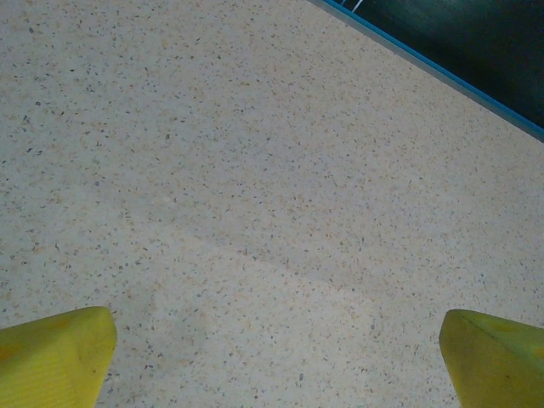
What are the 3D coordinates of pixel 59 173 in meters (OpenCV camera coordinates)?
(-0.161, -0.023, 0.249)

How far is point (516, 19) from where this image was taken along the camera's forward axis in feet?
1.349

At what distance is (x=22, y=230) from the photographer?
230 millimetres

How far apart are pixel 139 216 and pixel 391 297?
0.249 m

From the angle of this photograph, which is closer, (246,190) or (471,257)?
(246,190)

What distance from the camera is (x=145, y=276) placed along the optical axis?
252mm

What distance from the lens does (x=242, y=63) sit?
1.116 feet

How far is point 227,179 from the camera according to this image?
0.298 m

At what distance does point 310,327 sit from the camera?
0.951 feet

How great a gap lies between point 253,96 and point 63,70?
16.7cm

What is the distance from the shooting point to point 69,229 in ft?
0.791

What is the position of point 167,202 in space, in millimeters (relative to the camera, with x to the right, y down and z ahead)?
(-86, -1, 273)

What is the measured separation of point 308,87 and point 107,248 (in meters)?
0.259

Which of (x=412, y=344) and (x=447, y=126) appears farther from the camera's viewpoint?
(x=447, y=126)

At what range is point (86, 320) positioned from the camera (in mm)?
81

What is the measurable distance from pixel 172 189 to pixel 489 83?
501mm

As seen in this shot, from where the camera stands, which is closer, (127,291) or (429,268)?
(127,291)
